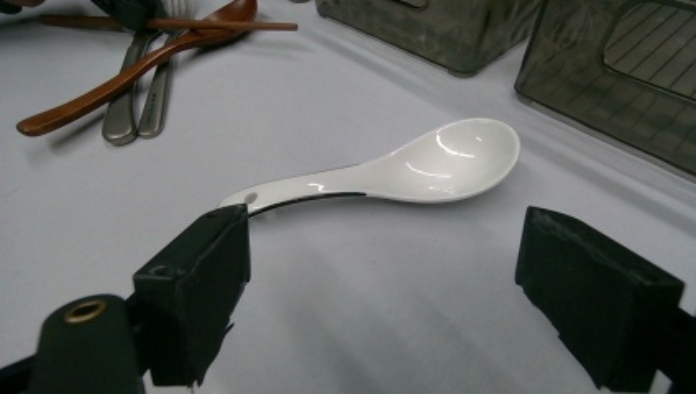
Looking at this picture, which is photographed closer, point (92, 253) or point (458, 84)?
point (92, 253)

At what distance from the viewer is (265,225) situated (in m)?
0.157

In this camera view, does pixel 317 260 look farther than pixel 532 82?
No

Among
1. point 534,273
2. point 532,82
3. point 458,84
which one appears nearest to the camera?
point 534,273

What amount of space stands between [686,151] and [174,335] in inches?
7.93

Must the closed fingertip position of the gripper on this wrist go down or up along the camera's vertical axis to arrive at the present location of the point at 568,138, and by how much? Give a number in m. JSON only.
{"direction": "up", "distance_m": 0.035}

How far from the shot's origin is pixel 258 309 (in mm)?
132

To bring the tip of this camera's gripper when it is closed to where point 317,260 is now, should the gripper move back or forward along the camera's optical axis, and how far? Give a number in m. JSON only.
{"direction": "forward", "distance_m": 0.032}

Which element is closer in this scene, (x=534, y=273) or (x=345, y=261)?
(x=534, y=273)

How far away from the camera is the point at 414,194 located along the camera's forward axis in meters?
0.147

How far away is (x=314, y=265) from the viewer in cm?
14.2

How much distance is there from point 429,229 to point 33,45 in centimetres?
35.6

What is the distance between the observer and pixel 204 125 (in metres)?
0.207

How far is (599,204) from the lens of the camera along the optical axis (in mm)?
150

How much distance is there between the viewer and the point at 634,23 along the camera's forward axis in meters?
0.237

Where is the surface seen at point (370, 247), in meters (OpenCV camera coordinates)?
(0.009, 0.020, 0.146)

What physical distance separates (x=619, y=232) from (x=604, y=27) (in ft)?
0.281

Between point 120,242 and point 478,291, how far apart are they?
0.152 m

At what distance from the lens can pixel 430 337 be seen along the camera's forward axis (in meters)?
0.121

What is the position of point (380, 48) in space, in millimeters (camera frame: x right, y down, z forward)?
(22, -102, 245)

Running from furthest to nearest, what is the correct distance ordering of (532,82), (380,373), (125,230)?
(532,82)
(125,230)
(380,373)

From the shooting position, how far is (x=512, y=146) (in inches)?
5.71

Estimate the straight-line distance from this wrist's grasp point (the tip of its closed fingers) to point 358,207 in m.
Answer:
0.047

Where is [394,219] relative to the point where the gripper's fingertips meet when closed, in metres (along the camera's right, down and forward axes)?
(0.011, 0.003, 0.042)

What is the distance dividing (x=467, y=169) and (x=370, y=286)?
0.207ft

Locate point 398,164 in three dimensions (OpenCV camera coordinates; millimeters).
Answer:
(22, -14, 159)

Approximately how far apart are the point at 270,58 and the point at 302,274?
0.566ft
